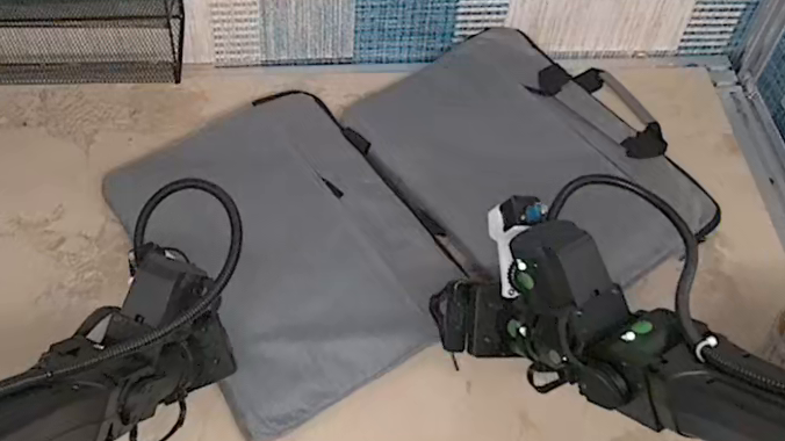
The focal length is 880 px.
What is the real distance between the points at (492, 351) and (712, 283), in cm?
37.5
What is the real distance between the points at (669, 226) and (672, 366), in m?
0.217
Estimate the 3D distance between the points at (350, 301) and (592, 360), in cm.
34.0
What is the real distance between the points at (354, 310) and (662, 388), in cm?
39.6
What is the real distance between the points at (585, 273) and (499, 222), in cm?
15.1
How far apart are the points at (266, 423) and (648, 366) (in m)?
0.399
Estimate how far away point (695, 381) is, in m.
0.592
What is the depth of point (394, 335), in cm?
91.6
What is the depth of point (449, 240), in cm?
103.5
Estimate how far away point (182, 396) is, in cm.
80.0
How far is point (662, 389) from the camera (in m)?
0.609
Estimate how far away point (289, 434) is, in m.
0.893
